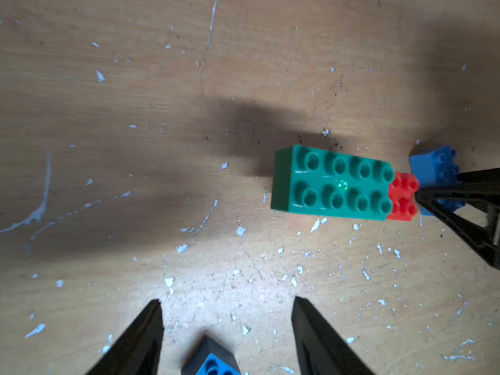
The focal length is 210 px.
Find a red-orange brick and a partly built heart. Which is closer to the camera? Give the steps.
Red-orange brick: pixel (402, 197), depth ~ 14.4 cm
Partly built heart: pixel (346, 188), depth ~ 11.7 cm
Comparison: 11.7 < 14.4
Answer: partly built heart
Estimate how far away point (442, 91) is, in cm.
23.4
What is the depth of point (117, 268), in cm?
15.3
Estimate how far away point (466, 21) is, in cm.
24.2
